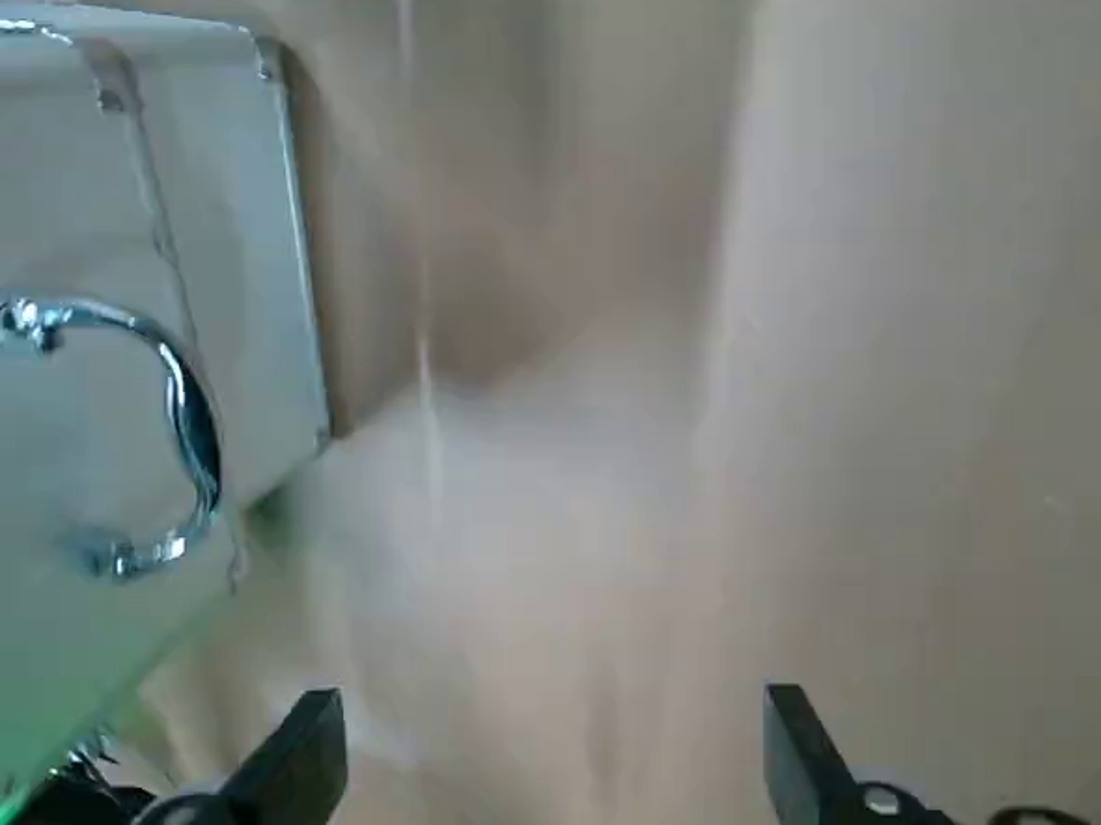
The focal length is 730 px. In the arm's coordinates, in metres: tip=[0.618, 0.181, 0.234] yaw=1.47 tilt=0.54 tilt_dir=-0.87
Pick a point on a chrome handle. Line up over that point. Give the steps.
Chrome handle: at (34, 323)
Where the gripper would land: (768, 343)
Offset right in the picture: about -0.235 m
Offset up in the picture: about 0.038 m
Picture right, in the arm's axes = (cos(yaw), sin(yaw)) = (cos(1.47), sin(1.47)) = (0.101, 0.995)
Picture up, in the arm's axes = (-sin(yaw), cos(yaw)) = (-0.995, 0.101)
Move = offset right * picture right + offset up * picture up = -0.235 * (0.101, 0.995) + 0.038 * (-0.995, 0.101) = (-0.062, -0.230) m
Target = tip + move = (0.618, 0.181) + (-0.062, -0.230) = (0.556, -0.049) m
Distance to move = sqrt((-0.062)^2 + (-0.230)^2) = 0.238 m
Lined up already (within 0.02 m)? 0.238 >= 0.02, so no
